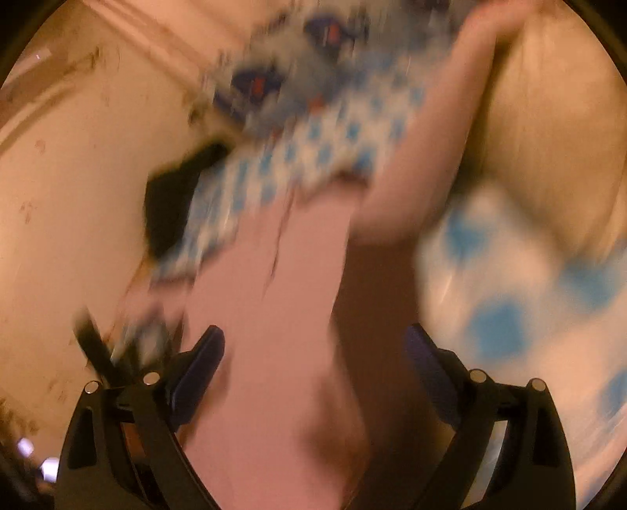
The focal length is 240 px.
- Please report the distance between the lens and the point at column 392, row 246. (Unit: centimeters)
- Roughly 29.3 cm from the viewpoint.
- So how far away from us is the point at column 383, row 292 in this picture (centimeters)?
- That's 26.5 cm.
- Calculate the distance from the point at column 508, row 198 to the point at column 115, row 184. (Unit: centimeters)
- Just about 137.0 cm.
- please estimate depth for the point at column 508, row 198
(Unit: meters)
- The camera is 0.218 m from the point at column 508, row 198.
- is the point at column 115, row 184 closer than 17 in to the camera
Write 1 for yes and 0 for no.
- 0
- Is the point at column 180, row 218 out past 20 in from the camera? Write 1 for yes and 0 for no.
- 1
